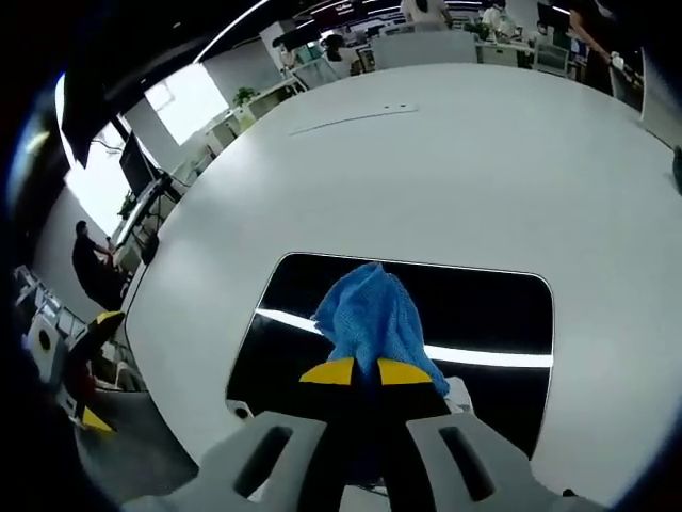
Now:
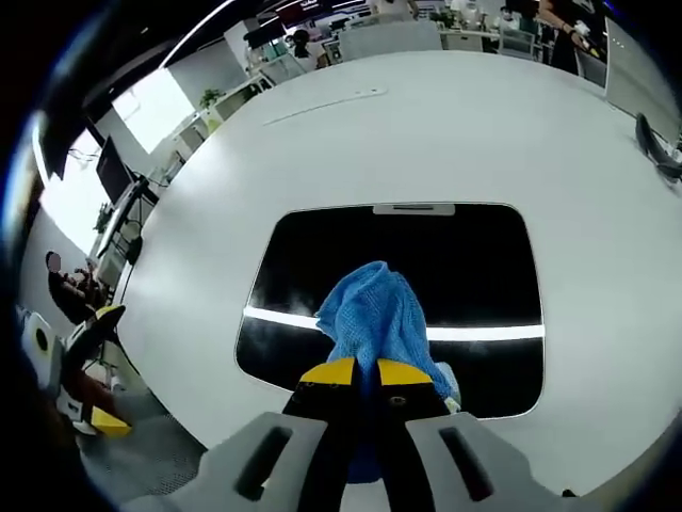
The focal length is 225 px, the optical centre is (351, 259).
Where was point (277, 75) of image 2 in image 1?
[311, 79]
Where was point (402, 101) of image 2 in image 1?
[432, 122]
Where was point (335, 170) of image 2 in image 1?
[351, 200]
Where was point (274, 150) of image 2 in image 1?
[293, 167]
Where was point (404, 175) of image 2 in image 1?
[424, 217]
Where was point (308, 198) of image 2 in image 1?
[318, 232]
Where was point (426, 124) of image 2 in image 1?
[456, 152]
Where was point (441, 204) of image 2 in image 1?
[460, 261]
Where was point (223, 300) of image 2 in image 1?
[224, 327]
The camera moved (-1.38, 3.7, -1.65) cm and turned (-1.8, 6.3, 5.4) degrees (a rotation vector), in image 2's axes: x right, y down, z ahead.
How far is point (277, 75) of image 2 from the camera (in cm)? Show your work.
Match in image 1: (311, 79)
Lens distortion: too large to triangulate
Depth by eye ≈ 143.8 cm
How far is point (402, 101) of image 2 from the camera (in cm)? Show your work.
Match in image 1: (432, 122)
Lens distortion: too large to triangulate
Depth by eye ≈ 32.3 cm
